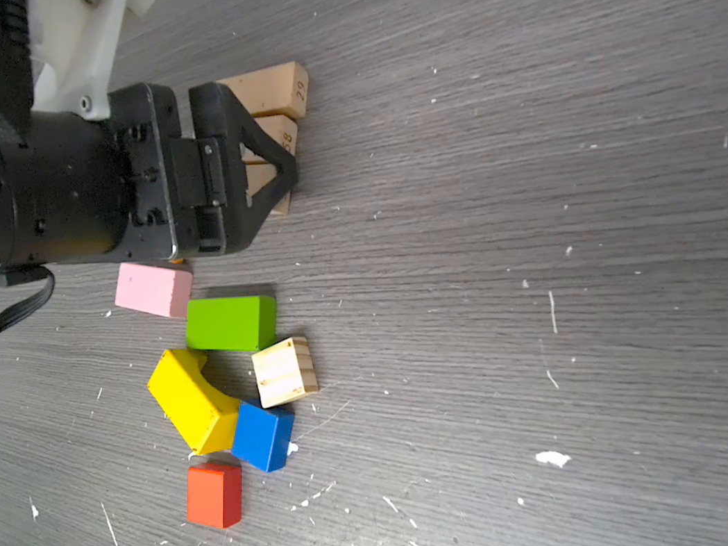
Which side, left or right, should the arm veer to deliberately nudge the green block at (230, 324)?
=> left
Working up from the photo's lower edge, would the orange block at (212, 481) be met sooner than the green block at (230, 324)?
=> yes
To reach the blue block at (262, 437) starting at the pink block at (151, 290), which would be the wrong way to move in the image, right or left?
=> left
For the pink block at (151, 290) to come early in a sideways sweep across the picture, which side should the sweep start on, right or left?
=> left
